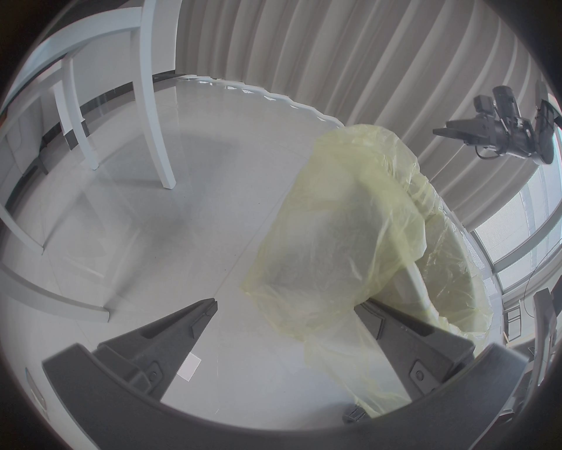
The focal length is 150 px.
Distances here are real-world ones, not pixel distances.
Give me the direct distance from the point at (151, 172) to the point at (265, 318).
48.1 cm
In the actual world, the point at (202, 99) is how far from the point at (241, 128)?
50.1 cm
Please report the distance between the lens and the point at (165, 138).
43.2 cm
From the point at (151, 214), how far is the point at (165, 138)?
35.8 cm
From the camera, how far is the point at (265, 318)?
24.9 cm
Need the closer of the point at (202, 99) and the point at (241, 128) to the camera.
The point at (241, 128)
In this picture, how far from the camera is the point at (294, 346)?
23.3 cm
